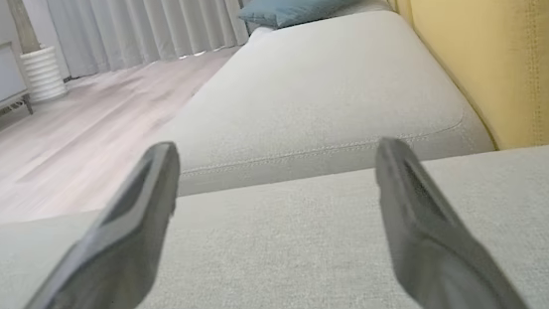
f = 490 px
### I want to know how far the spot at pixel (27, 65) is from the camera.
323.7 centimeters.

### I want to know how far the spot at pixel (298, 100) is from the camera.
79.4 centimeters.

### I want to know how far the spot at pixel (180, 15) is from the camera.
385.2 centimeters.

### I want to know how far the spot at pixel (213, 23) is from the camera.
383.8 centimeters.

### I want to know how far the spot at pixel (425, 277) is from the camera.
8.1 centimeters.

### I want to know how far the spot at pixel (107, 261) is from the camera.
7.9 centimeters.

